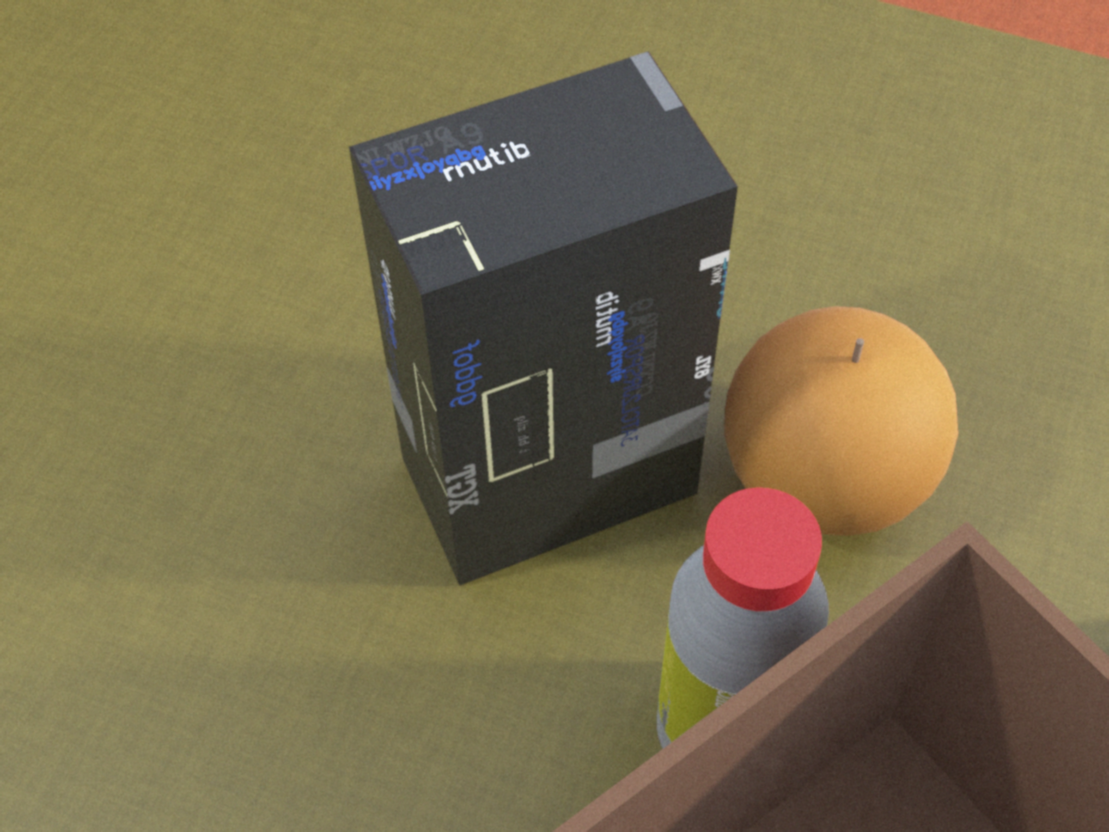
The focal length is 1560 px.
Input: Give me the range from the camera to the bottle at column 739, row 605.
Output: roughly 16.1 inches
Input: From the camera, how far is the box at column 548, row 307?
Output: roughly 16.9 inches
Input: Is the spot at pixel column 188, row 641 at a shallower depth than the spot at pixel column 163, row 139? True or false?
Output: true
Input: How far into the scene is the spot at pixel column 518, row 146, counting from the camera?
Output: roughly 16.9 inches
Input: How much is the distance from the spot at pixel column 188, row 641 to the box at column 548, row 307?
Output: roughly 7.5 inches
